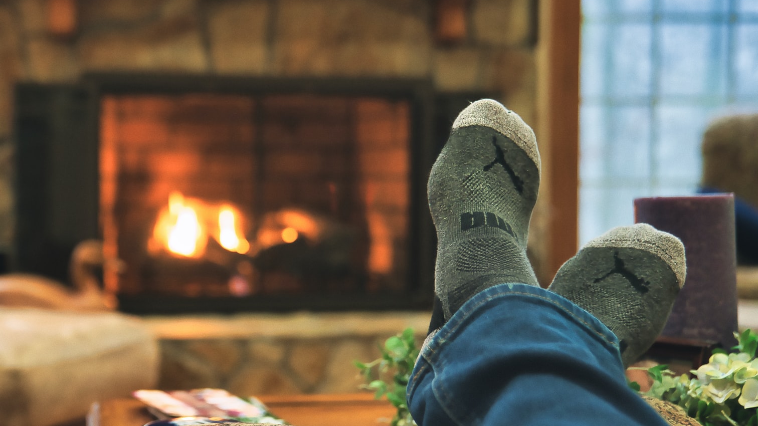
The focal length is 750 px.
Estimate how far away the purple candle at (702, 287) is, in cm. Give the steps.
Opposite edges: (682, 196), (690, 339)
True size ≈ 15.3 cm
Size in pixels = √((690 - 682)² + (339 - 196)²) = 143 px
Distance from the camera = focal length · true size / size in pixels = 750 · 15.3 / 143 = 80.2 cm
